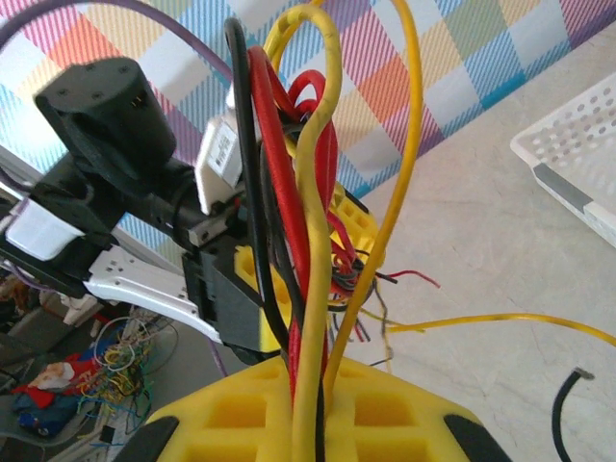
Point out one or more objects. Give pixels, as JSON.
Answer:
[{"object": "cables", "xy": [311, 221]}]

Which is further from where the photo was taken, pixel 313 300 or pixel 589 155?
pixel 589 155

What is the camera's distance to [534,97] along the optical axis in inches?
23.79

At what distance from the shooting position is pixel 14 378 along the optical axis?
3157mm

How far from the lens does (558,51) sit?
0.68 m

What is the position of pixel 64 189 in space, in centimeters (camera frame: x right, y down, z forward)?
(-18.2, -3.3, 28.5)

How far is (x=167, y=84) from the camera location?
61.8 cm

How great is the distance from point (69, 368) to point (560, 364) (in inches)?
59.57

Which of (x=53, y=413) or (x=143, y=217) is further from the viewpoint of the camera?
(x=53, y=413)

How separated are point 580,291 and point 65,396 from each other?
153.6cm

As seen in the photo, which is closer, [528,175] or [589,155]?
[589,155]

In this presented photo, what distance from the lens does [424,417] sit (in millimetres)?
63

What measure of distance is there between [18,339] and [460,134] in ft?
12.88

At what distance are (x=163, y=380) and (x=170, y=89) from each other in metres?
0.56

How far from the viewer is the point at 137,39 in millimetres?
576

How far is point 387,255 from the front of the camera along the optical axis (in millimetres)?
594

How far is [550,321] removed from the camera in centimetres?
38.6

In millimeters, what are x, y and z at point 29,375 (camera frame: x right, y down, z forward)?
(-2357, 1234, 3220)
